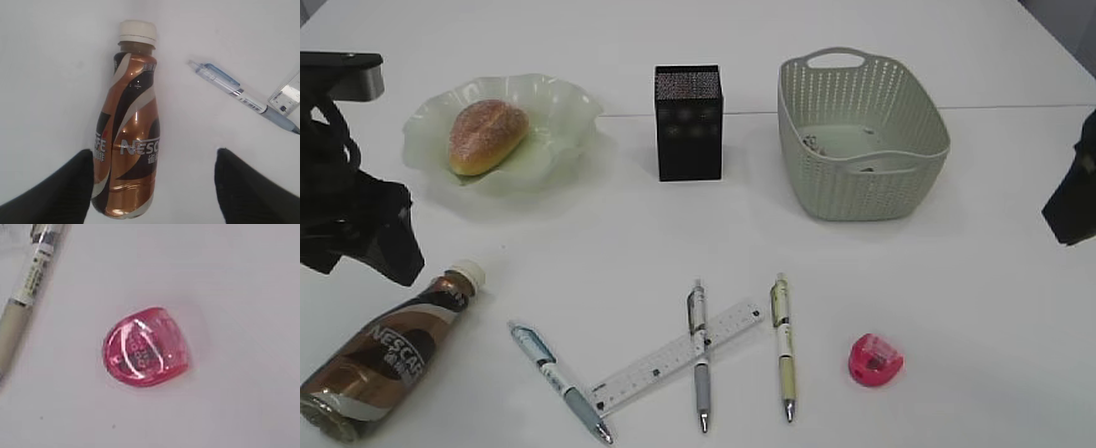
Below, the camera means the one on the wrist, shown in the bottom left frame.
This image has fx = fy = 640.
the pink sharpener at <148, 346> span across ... 0.042 m
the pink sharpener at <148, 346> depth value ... 0.324 m
